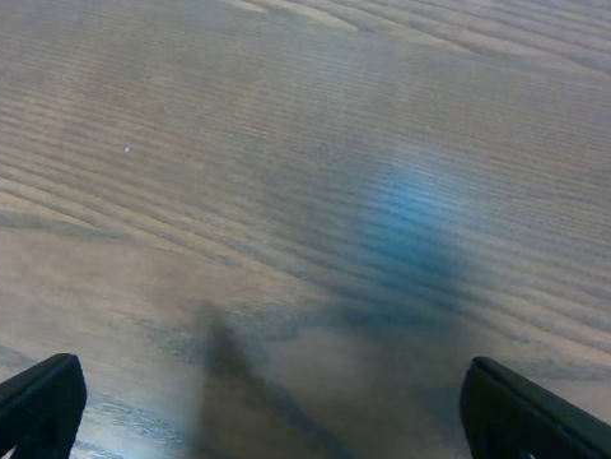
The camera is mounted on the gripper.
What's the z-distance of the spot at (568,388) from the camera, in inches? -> 7.1 inches, roughly.
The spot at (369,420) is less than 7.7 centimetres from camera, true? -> No.
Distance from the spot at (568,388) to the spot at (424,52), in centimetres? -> That's roughly 19.9 centimetres.
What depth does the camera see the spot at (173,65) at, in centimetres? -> The camera is 24.4 centimetres from the spot at (173,65).
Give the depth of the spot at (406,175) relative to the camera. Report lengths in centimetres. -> Somewhere near 22.2 centimetres.
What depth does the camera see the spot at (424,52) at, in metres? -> Its depth is about 0.266 metres.
